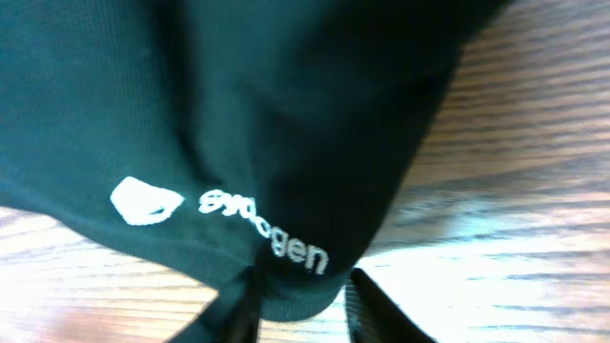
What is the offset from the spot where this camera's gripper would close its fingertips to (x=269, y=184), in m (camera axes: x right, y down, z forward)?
(-0.010, -0.030, 0.003)

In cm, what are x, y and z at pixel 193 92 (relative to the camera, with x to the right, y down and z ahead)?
(-3.3, -2.3, 9.3)

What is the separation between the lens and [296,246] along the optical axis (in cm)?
9.8

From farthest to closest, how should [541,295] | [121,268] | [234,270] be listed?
[121,268]
[234,270]
[541,295]

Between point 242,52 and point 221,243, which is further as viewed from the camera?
point 221,243

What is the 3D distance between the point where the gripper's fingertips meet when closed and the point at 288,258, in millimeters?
9

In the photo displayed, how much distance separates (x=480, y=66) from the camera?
7.1cm

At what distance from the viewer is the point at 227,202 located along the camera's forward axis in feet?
0.353

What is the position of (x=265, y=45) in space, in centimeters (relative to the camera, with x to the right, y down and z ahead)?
(-1.0, -3.2, 8.0)

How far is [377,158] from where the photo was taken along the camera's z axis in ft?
0.285

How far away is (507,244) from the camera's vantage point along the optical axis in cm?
8.9

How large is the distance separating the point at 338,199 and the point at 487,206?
0.041m

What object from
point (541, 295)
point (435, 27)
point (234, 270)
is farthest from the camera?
point (234, 270)

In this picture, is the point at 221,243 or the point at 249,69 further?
the point at 221,243

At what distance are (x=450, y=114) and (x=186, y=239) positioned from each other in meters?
0.102

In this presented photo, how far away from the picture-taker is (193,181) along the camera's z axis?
108 mm

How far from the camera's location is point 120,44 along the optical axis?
0.289 feet

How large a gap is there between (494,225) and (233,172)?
0.080m

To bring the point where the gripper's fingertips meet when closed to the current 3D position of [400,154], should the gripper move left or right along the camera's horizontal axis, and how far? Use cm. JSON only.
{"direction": "right", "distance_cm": 2.7}

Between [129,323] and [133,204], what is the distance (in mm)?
96

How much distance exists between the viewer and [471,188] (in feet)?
0.278

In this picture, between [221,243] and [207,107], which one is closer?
[207,107]

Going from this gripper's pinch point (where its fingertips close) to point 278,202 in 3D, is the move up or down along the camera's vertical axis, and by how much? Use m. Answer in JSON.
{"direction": "up", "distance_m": 0.025}

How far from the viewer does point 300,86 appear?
0.271 ft

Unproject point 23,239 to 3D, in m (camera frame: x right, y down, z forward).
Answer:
(-0.152, 0.038, 0.166)

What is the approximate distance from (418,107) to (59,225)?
0.561ft

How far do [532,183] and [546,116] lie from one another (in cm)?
1.8
